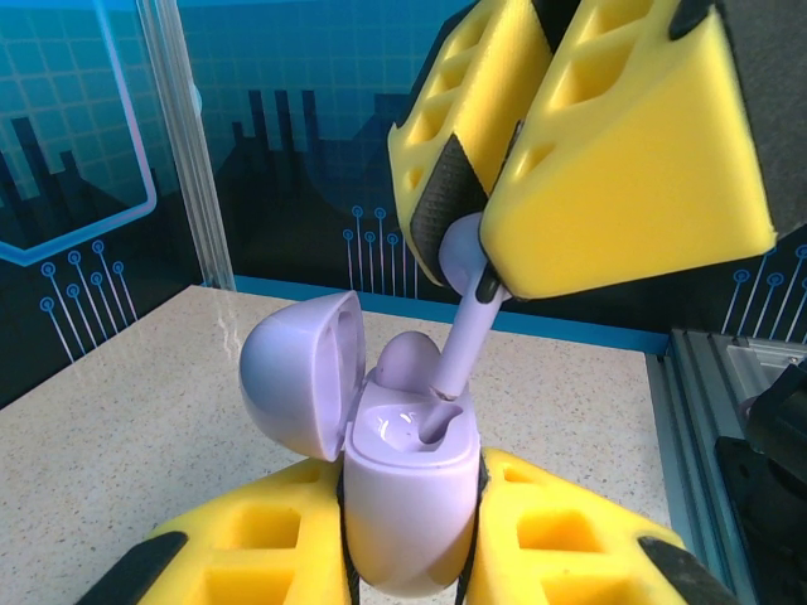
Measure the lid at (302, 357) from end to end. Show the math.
True span ≈ 2.5 cm
Edges: (302, 301), (302, 454)
Apparent span = 454 − 301 = 153 px
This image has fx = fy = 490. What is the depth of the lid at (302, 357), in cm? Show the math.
Distance = focal length × true span / apparent span = 490 × 2.5 / 153 = 8.0 cm
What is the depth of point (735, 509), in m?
0.41
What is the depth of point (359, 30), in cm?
61.8
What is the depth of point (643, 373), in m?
0.58
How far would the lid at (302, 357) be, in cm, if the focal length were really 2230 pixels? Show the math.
Distance = focal length × true span / apparent span = 2230 × 2.5 / 153 = 36.4 cm
